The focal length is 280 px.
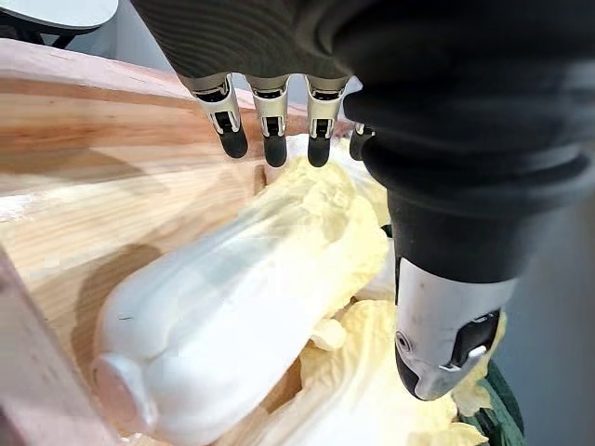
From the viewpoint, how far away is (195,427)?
0.304 feet

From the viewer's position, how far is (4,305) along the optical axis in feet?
0.24

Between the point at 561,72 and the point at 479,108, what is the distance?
0.01 m

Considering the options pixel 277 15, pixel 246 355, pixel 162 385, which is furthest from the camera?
pixel 246 355

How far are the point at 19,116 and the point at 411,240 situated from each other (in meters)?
0.15

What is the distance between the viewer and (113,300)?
9.8 cm

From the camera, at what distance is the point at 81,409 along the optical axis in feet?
0.24

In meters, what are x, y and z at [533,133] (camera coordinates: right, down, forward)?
(0.037, -0.016, 0.046)

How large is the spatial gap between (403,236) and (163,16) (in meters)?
0.08

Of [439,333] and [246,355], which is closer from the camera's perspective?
[439,333]

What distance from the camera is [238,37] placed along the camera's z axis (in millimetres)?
71

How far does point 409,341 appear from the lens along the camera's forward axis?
0.09 metres

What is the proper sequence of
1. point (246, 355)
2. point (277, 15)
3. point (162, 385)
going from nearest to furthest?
point (277, 15)
point (162, 385)
point (246, 355)

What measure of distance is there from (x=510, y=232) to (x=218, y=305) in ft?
0.32

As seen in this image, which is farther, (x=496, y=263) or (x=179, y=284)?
(x=179, y=284)

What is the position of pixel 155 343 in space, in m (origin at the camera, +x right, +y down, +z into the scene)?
(-0.049, 0.036, 0.092)

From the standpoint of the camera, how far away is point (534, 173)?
0.05m

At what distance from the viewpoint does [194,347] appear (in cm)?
9.7

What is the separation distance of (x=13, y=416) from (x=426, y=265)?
4.08 inches

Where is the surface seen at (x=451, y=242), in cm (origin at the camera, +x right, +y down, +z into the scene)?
(3.2, 0.2, 6.2)

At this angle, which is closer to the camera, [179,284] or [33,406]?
[33,406]

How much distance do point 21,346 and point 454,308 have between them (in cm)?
11.1

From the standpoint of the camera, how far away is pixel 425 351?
83 mm
